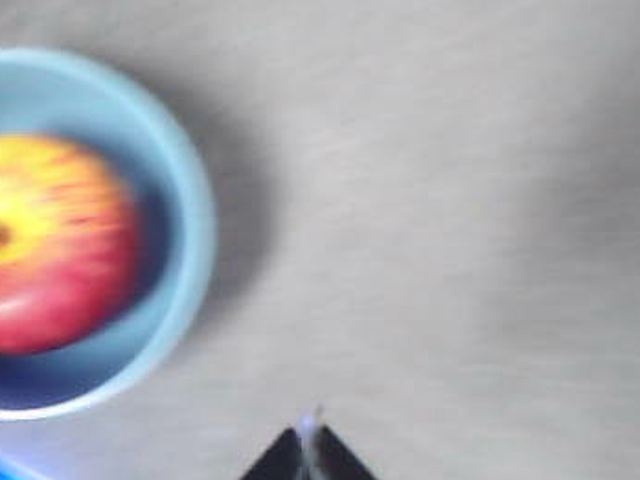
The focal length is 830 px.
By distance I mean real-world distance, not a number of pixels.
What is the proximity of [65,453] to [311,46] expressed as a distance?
18.7 cm

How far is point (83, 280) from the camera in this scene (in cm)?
26.3

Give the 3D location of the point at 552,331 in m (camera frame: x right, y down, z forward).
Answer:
(0.091, 0.036, 0.324)

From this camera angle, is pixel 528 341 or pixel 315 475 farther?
pixel 528 341

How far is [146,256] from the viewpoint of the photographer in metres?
0.315

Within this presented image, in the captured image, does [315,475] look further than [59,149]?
No

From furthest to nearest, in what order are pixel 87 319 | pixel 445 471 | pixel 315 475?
pixel 445 471 → pixel 87 319 → pixel 315 475

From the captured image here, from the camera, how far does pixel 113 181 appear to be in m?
0.279

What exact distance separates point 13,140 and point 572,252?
0.689ft

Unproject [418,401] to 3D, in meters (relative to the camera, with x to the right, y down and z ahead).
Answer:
(0.038, 0.063, 0.319)

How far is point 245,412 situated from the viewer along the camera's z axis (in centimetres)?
31.7

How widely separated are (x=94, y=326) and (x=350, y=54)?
14.9 centimetres

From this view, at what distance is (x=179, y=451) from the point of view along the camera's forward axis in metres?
0.315

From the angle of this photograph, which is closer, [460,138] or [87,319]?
[87,319]

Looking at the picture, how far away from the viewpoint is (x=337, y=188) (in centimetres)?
33.0

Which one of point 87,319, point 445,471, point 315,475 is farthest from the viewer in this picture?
point 445,471

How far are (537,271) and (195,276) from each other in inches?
5.34

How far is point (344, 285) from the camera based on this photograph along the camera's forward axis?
32.5 cm

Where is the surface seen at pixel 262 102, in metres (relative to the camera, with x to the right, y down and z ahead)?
(-0.023, -0.055, 0.333)

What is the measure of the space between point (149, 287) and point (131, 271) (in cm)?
3.3

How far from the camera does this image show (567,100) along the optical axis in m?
0.336

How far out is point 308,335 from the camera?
322mm

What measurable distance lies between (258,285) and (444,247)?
2.94 inches
